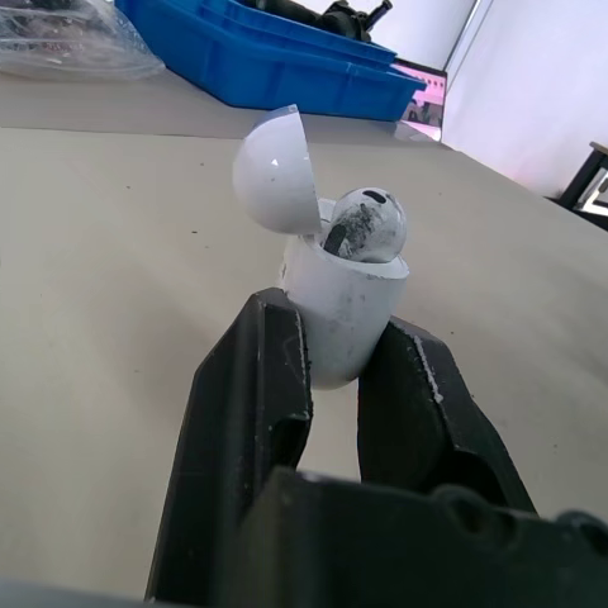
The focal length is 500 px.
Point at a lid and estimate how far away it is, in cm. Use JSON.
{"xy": [275, 186], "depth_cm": 7.7}
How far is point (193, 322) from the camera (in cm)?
18.8
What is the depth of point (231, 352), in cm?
7.4
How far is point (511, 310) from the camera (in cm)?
30.7
